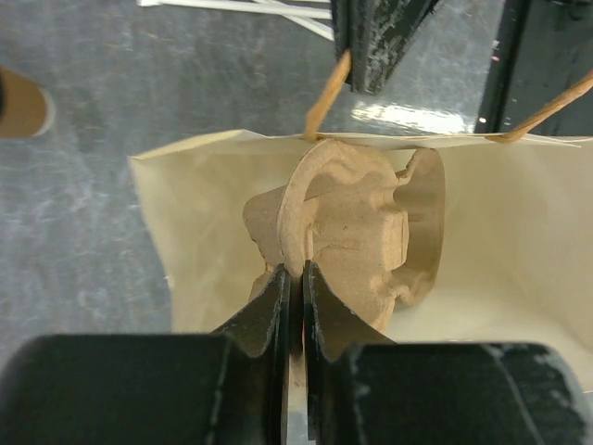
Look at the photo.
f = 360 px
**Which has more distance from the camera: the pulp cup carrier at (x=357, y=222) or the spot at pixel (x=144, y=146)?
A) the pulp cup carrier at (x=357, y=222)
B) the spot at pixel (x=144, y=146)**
B

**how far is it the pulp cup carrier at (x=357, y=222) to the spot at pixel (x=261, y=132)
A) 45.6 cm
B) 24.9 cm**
B

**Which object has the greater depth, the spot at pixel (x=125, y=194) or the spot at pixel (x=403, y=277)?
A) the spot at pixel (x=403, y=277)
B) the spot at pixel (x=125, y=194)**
B

